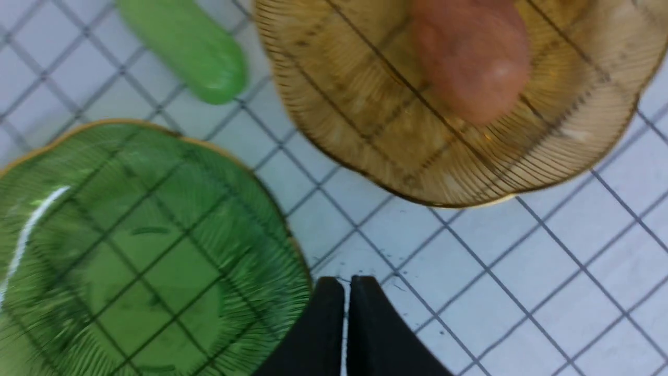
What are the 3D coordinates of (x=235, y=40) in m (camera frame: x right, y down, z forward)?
(-0.072, -0.110, 0.339)

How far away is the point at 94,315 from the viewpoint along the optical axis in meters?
0.35

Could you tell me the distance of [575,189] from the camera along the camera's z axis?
0.32m

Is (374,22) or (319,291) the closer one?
(319,291)

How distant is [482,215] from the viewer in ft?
1.06

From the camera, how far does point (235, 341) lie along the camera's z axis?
336 millimetres

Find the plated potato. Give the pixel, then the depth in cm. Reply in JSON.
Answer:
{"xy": [472, 57], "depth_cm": 26.9}

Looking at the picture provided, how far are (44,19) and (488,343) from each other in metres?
0.40

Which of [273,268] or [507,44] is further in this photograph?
[273,268]

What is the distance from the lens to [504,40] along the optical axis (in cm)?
26.4

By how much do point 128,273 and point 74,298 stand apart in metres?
0.04

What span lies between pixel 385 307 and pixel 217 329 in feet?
0.88

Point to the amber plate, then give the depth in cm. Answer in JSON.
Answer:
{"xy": [365, 131], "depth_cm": 32.3}

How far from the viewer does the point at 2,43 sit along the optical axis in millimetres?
361

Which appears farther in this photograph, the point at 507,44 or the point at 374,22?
the point at 374,22

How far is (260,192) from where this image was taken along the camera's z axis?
0.32 meters

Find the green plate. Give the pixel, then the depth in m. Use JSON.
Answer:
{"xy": [157, 250], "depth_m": 0.343}

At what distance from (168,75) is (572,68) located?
28.2 cm

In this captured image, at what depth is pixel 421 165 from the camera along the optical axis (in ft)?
1.05

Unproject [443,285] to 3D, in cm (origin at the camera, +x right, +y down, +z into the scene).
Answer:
(7.4, 6.3, 32.4)

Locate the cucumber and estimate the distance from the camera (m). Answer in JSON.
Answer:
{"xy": [187, 47], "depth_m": 0.303}
